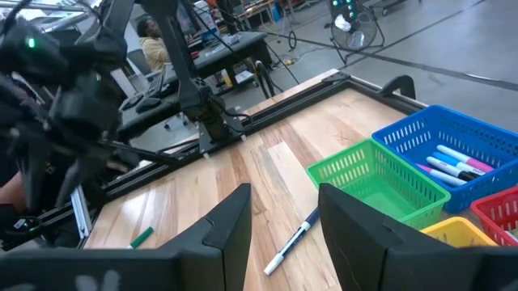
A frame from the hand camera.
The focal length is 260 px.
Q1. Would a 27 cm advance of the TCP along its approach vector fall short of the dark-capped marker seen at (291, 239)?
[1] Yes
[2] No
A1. [2]

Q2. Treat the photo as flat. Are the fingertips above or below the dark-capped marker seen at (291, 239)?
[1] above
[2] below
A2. [1]

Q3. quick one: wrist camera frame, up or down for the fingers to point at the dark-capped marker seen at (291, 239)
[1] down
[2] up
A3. [1]

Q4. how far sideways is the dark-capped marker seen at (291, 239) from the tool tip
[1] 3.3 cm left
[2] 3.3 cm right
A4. [2]

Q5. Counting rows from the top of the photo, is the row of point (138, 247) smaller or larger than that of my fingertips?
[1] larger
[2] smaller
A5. [1]

